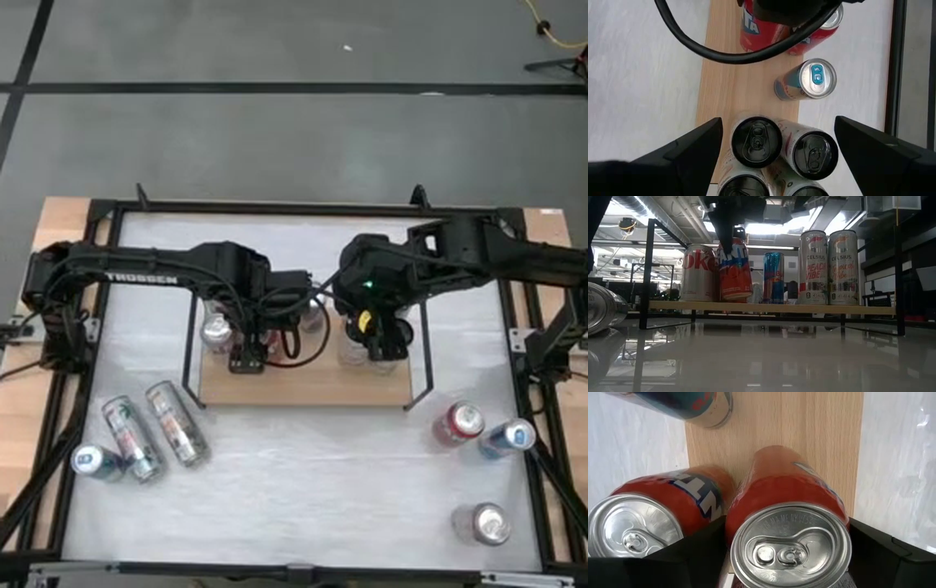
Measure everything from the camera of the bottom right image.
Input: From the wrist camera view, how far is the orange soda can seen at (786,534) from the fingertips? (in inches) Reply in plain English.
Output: Around 1.4 inches, I'd say.
